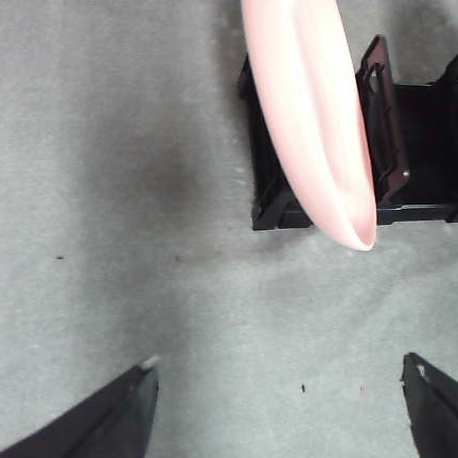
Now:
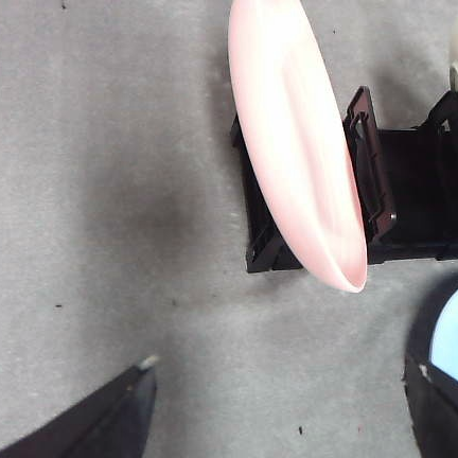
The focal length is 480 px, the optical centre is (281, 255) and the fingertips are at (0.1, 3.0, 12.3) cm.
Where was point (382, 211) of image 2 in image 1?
[394, 168]
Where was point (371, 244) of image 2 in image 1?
[381, 203]
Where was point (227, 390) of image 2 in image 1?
[230, 347]
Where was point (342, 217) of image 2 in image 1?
[352, 174]
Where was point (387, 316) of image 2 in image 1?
[394, 278]
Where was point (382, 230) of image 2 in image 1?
[393, 188]
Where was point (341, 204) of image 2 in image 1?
[352, 160]
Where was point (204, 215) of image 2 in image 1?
[208, 169]
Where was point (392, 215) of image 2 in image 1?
[405, 173]
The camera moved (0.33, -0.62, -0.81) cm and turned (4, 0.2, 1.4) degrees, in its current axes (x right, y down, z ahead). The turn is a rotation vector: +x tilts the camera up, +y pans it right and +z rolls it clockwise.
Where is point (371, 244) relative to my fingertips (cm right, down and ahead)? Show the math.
Match in image 1: (381, 203)
Lens distortion: small, but the parallax is too slight for a reliable depth
Estimated depth ≈ 35.6 cm
Right of the camera = (x - centre x) * depth / focal length = (371 - 281) * 35.6 / 480 = 6.7 cm
Down from the camera = (y - centre y) * depth / focal length = (244 - 255) * 35.6 / 480 = -0.8 cm
From the fingertips = (right, down, depth) - fingertips = (6.7, -0.8, 35.6) - (0.1, 3.0, 12.3) = (6.6, -3.8, 23.3) cm
If I closed now, would that point be between the fingertips? no
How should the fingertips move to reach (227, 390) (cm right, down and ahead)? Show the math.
Match in image 1: (230, 347)
Lens distortion: small
Without the rotation = (230, 347) rotated by (-4, -0.2, -1.4) degrees = (230, 384)
Parallax in y = 384 - 390 = -6 px, too small to triangulate
Estimated depth ≈ 32.4 cm
Right of the camera = (x - centre x) * depth / focal length = (227 - 281) * 32.4 / 480 = -3.6 cm
Down from the camera = (y - centre y) * depth / focal length = (390 - 255) * 32.4 / 480 = 9.1 cm
From the fingertips = (right, down, depth) - fingertips = (-3.6, 9.1, 32.4) - (0.1, 3.0, 12.3) = (-3.7, 6.1, 20.1) cm
If I closed now, would that point be between the fingertips? no
